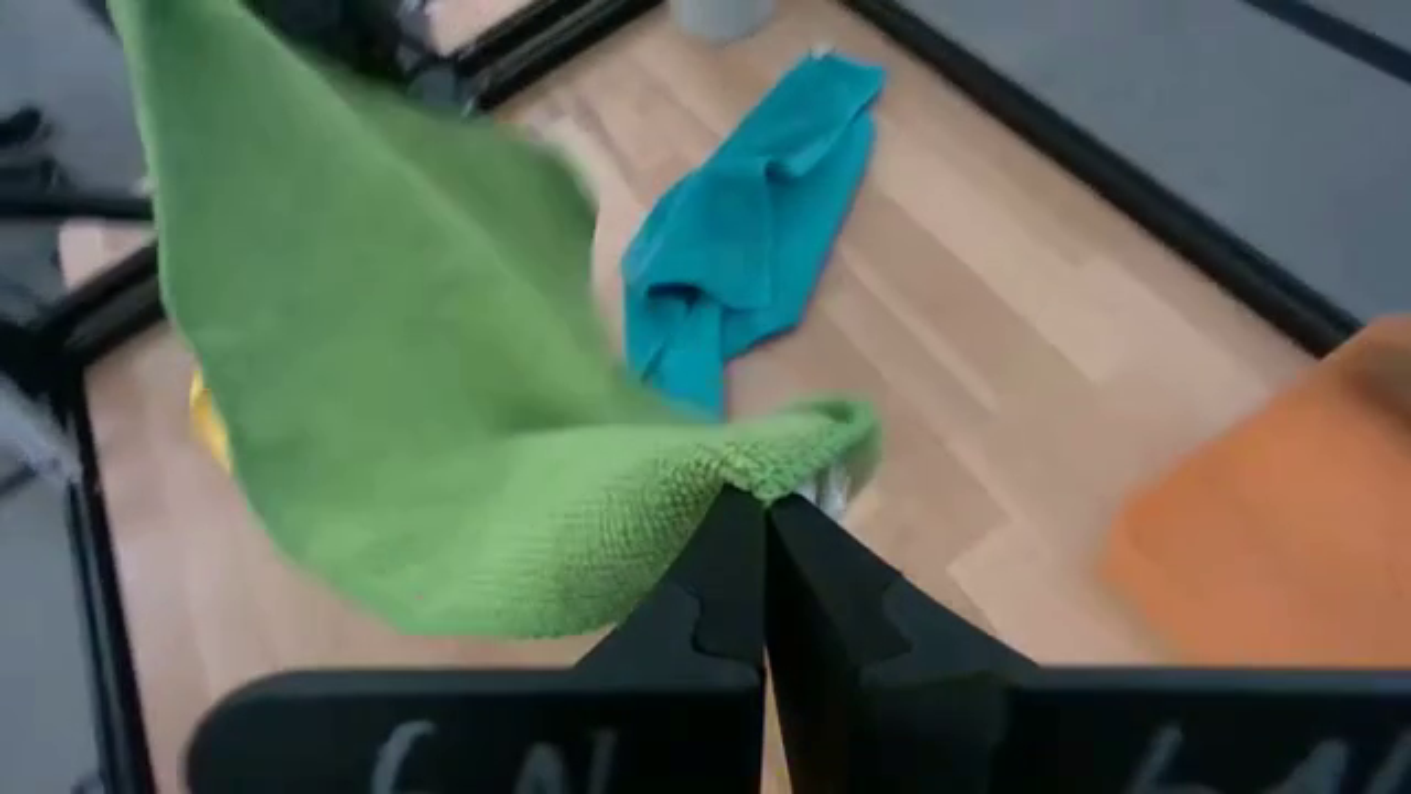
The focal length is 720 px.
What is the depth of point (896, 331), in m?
0.467
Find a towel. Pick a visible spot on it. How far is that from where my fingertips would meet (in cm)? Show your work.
Where the fingertips would meet: at (774, 521), depth ≈ 10.9 cm
Towel: at (728, 252), depth ≈ 50.6 cm
Ahead = object depth - fingertip depth = 50.6 - 10.9 = 39.7 cm
Right of the fingertips ≈ 0.6 cm
Down from the fingertips ≈ -12.2 cm
Straight-line distance = √(ahead² + right² + down²) = √(39.7² + 0.6² + (-12.2)²) = 41.5 cm
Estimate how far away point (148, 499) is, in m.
0.542
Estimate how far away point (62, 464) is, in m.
0.564
